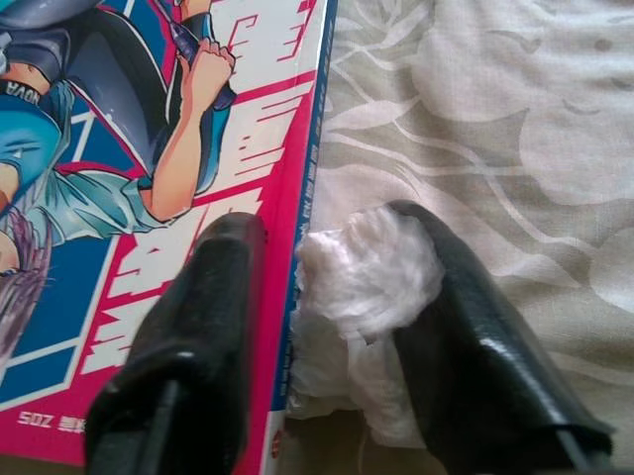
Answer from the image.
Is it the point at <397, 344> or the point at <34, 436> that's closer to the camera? the point at <397, 344>
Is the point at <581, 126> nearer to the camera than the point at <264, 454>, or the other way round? the point at <264, 454>
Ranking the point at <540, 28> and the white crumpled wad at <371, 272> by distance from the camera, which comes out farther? the point at <540, 28>
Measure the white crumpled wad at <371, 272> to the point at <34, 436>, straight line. approx. 0.097 metres
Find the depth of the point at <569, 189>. approx. 0.104 metres
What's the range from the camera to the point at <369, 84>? approx. 0.132 metres
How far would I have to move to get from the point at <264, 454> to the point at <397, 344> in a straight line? approx. 0.036 metres
